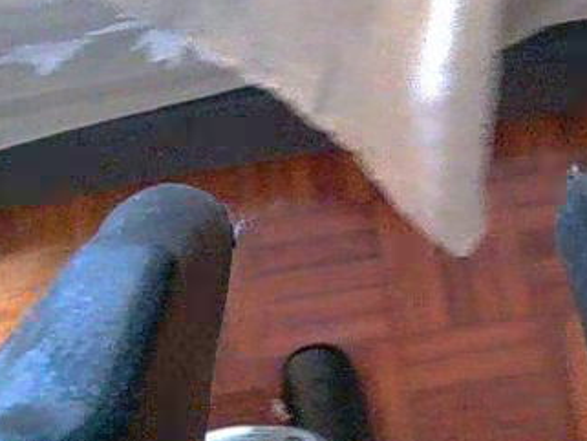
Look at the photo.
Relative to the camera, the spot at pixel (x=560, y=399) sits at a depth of 63 centimeters.
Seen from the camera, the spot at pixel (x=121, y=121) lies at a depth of 46 centimeters.
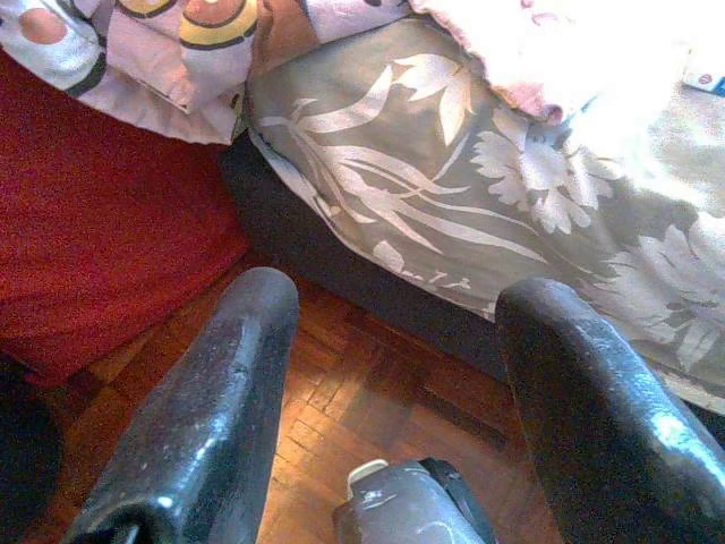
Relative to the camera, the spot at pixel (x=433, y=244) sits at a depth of 39 centimeters.
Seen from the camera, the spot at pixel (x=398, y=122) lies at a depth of 34 centimeters.
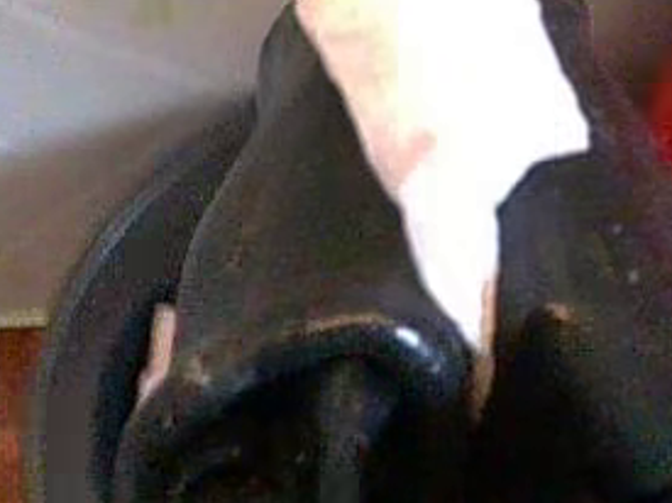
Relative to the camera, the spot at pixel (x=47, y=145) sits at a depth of 49 centimeters.
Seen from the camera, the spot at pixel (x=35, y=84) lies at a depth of 44 centimeters.
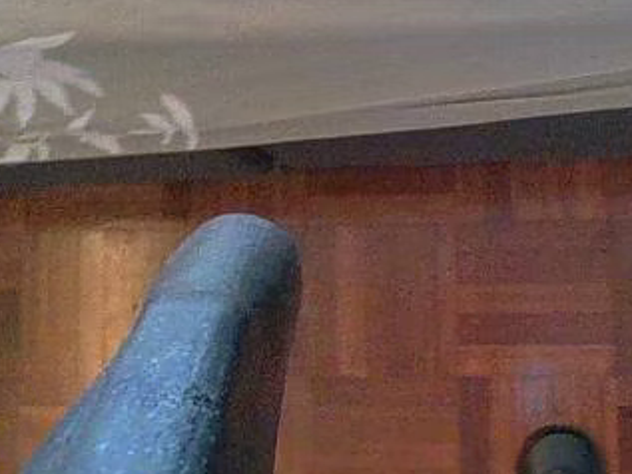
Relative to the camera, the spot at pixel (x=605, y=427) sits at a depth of 63 centimeters.
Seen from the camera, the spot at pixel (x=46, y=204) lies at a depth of 75 centimeters.
